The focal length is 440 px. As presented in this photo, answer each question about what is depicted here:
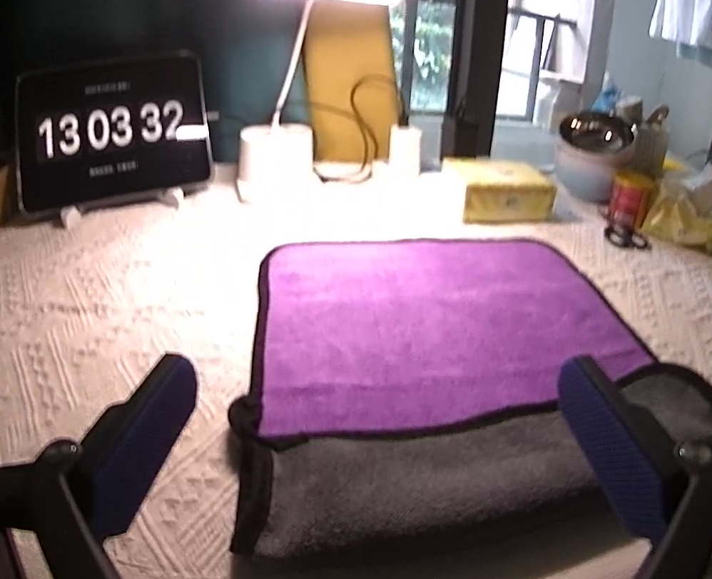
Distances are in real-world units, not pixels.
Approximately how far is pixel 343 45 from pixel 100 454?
532 mm

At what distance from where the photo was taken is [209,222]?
0.453 metres

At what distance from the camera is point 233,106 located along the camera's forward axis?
1.722 ft

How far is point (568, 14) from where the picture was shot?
192.6cm

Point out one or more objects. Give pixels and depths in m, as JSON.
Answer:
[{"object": "knobbly white tablecloth", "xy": [78, 318], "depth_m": 0.297}, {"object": "towel", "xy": [434, 347], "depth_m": 0.303}]

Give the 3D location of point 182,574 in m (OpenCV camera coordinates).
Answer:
(-0.080, 0.134, 0.159)

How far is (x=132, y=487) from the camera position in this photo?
7.7 centimetres

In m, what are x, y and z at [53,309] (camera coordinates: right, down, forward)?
(-0.250, 0.024, 0.299)

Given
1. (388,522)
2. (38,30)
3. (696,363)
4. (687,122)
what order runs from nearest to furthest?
(388,522) < (696,363) < (38,30) < (687,122)

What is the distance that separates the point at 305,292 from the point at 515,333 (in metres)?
0.167

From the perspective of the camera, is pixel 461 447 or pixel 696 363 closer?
pixel 461 447

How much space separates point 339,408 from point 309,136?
375 mm

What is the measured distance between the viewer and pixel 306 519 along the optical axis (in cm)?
17.5

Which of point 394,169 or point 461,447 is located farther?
point 394,169

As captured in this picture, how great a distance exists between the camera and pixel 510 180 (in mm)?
469

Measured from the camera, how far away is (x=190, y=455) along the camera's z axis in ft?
0.715

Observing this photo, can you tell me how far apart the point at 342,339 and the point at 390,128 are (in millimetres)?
365

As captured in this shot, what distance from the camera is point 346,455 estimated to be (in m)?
0.214
